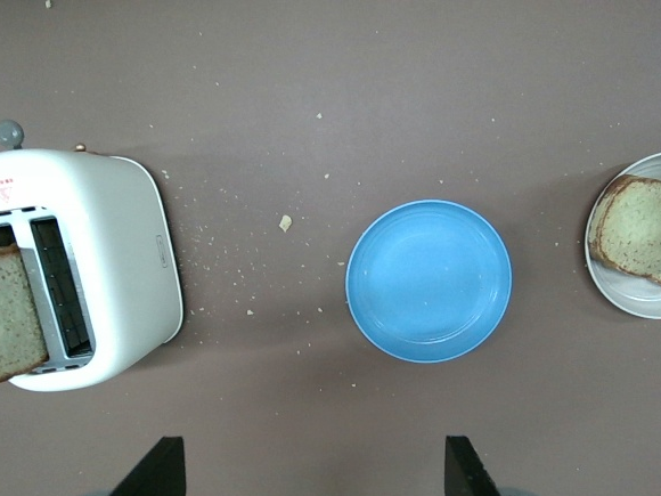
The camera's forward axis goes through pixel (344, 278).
In the camera frame (x right, y down, z forward), what are the coordinates of the slice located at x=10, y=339 if the origin is placed at the point where the gripper's fingertips meet? Use inches.
=> (-10.8, -0.4, 8.2)
How far is the toaster from the fingertips along the camera's axes (x right, y down, z forward)? Express x, y, z in inches as the signed offset from the fingertips to it.
=> (-8.6, -4.6, 8.6)
